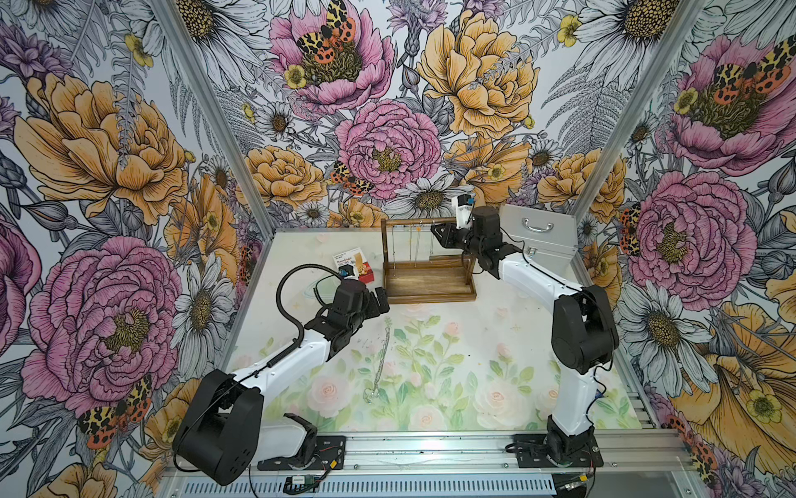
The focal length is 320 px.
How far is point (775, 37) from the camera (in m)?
0.573
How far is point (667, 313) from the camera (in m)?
0.816
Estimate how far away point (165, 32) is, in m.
0.737
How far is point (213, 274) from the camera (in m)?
0.925
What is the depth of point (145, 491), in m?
0.681
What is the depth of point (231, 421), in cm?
42.0
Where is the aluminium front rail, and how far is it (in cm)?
(430, 465), 75.2 cm
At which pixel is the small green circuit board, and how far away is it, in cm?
(293, 483), 73.1 cm
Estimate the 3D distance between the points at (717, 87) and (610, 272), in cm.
55.6
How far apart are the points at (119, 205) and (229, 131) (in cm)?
43.8
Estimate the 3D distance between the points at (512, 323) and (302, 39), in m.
0.976
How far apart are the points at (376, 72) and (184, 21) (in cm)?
46.3
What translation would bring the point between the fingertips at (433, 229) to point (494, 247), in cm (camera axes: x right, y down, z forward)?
12.7, 5.9, -19.4
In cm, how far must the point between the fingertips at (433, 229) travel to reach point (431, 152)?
27.8
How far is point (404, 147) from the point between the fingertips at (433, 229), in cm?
29.4
